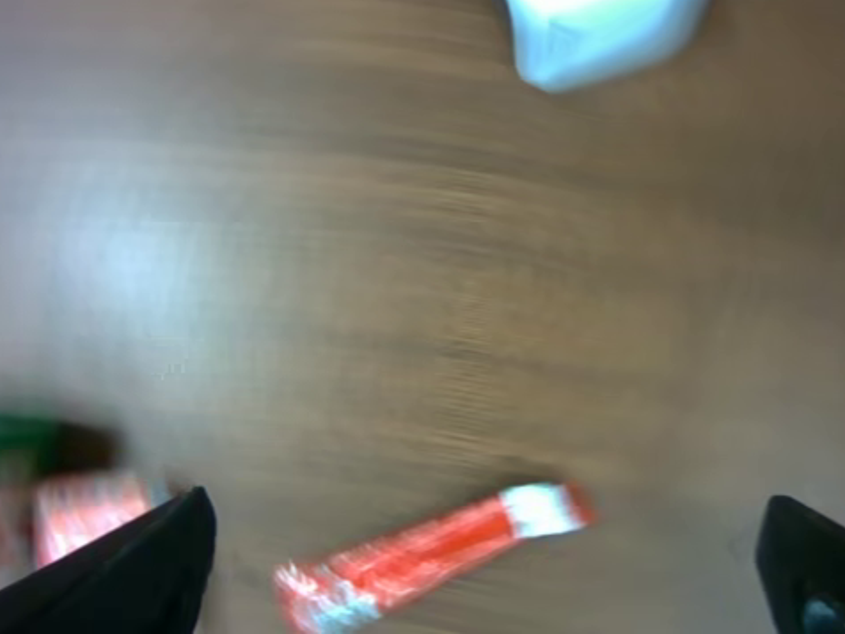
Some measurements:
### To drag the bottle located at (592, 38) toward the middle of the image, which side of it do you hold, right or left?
left

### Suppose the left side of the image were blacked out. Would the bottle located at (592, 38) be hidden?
no

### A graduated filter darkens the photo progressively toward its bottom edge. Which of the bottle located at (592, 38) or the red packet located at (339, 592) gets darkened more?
the red packet

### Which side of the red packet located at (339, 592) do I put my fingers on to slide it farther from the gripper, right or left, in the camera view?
right

